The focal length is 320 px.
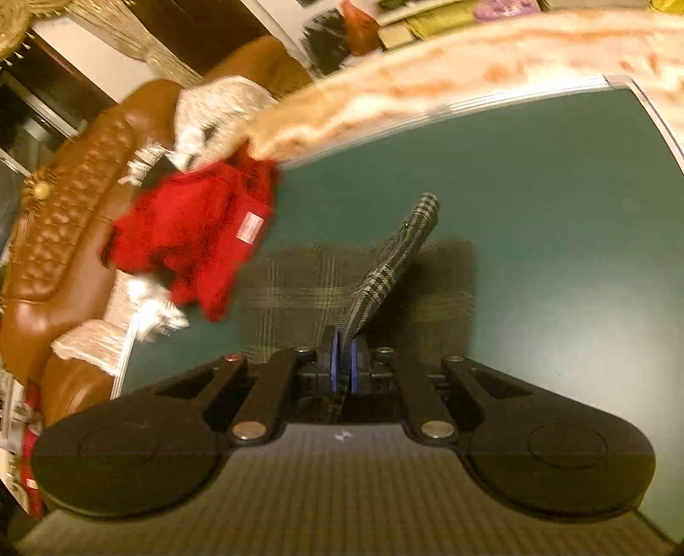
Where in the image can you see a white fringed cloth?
(213,111)

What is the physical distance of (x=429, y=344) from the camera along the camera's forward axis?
0.703ft

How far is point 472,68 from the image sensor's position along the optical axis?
0.36m

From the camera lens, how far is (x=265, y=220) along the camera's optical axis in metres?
0.40

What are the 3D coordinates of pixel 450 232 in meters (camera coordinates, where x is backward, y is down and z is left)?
(-0.255, -0.028, -0.087)

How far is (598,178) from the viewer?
0.634 ft

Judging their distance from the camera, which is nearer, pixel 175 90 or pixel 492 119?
pixel 492 119

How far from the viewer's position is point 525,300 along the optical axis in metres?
0.20

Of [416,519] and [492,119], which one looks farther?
[492,119]

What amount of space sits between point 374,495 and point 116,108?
196.0 cm

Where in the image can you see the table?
[555, 213]

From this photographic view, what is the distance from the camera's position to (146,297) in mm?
416

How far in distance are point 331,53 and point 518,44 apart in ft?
5.61

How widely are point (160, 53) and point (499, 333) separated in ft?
9.22

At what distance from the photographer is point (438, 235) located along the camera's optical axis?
0.26 m

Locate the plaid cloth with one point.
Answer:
[384, 273]

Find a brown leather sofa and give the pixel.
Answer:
(64, 239)

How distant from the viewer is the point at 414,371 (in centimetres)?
8.3

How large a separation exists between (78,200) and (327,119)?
136.8 cm

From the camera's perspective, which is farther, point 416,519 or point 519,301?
point 519,301

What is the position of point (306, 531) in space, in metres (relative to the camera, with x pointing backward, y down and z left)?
(-0.033, 0.038, 0.006)
